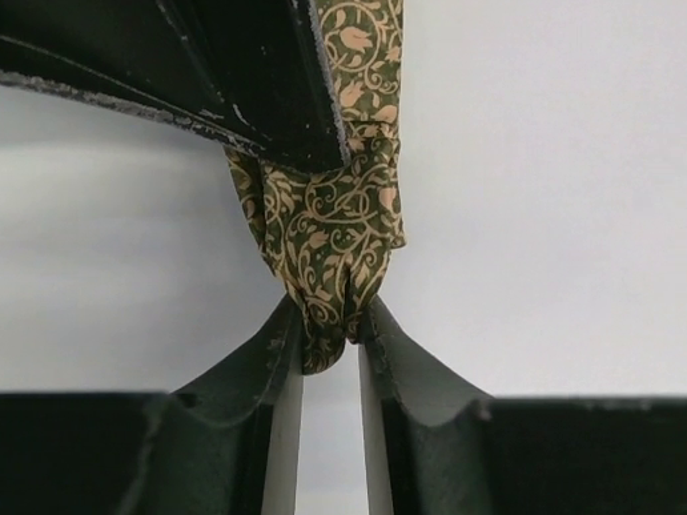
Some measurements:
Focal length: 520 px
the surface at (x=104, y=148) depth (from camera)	0.157 m
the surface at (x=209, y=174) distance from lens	0.161 m
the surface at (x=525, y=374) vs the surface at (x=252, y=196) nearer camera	The surface at (x=252, y=196)
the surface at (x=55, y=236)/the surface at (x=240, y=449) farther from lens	The surface at (x=55, y=236)
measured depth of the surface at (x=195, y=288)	0.176 m
